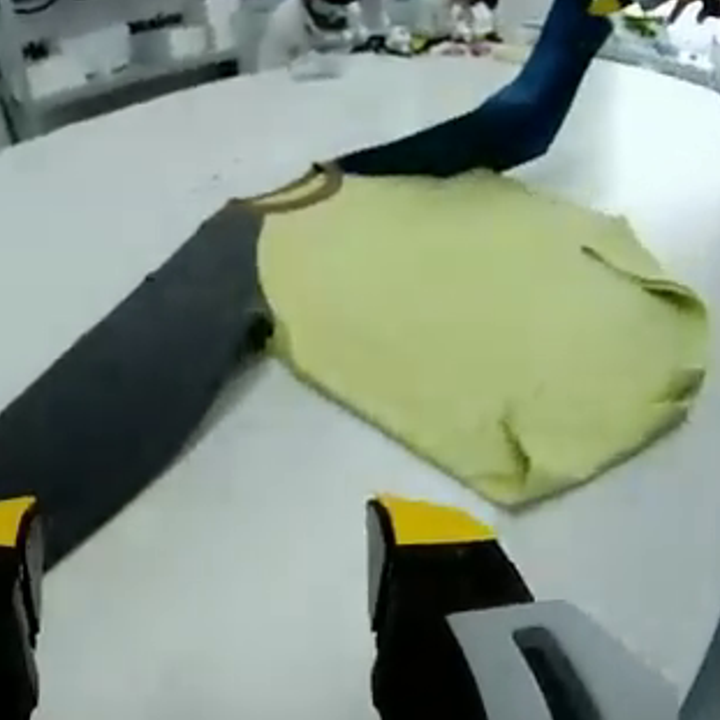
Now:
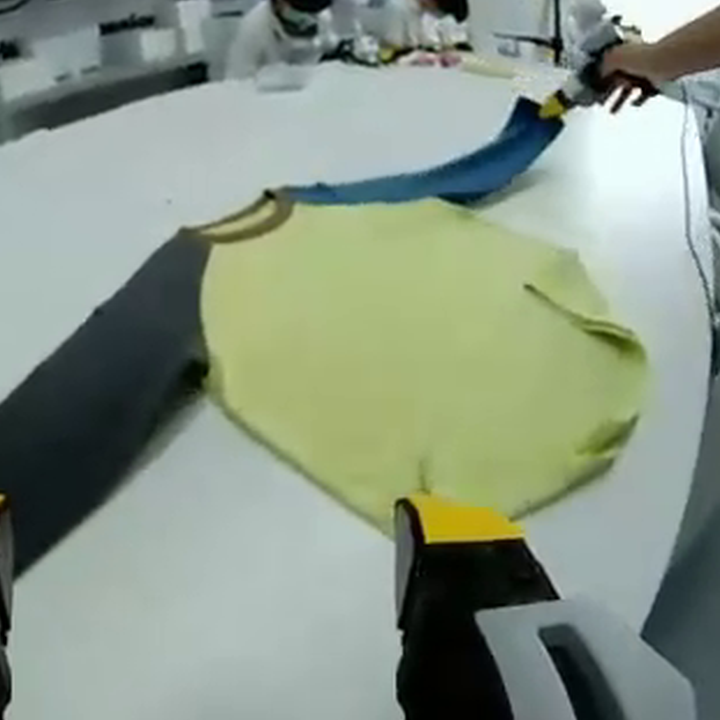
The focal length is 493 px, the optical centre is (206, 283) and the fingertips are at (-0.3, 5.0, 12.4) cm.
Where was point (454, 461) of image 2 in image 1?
[531, 415]
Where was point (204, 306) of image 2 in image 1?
[262, 271]
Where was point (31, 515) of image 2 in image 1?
[81, 492]
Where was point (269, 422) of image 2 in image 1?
[340, 382]
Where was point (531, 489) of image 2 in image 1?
[610, 443]
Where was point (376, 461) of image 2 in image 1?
[451, 419]
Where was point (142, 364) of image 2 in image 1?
[199, 329]
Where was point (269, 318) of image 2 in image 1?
[329, 282]
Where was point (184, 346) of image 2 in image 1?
[243, 309]
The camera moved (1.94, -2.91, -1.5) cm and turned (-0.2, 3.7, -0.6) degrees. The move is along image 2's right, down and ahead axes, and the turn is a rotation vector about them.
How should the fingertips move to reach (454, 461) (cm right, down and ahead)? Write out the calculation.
In image 1: (531, 415)
Lens distortion: large, but it mostly cancels out here
With the camera's turn undone = (531, 415) rotated by (0.2, -3.7, 0.6) degrees = (486, 411)
Disparity in y = 411 − 461 = -50 px
Pixels from centre = 411 − 283 = 128 px
Depth = (focal length × move down − pixels from centre × move ahead) / disparity = (493 × (-2.91) − 128 × (-1.5)) / (-50) = (-1434.63 − (-192)) / (-50) = -1242.63 / (-50) = 24.9 cm
Right of the camera ≈ 14.6 cm
Down from the camera ≈ 10.5 cm
Offset = (right, down, depth) − fingertips = (14.6, 10.5, 24.9) − (-0.3, 5.0, 12.4) = (14.9, 5.5, 12.5) cm
Is that point where the fingertips would close? no
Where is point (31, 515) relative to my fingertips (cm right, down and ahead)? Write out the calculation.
In image 1: (81, 492)
Lens distortion: too large to triangulate
Depth by eye ≈ 24.4 cm
Right of the camera ≈ -9.9 cm
Down from the camera ≈ 13.1 cm
Offset = (right, down, depth) − fingertips = (-9.9, 13.1, 24.4) − (-0.3, 5.0, 12.4) = (-9.6, 8.1, 12.0) cm
Is that point where the fingertips would close? no
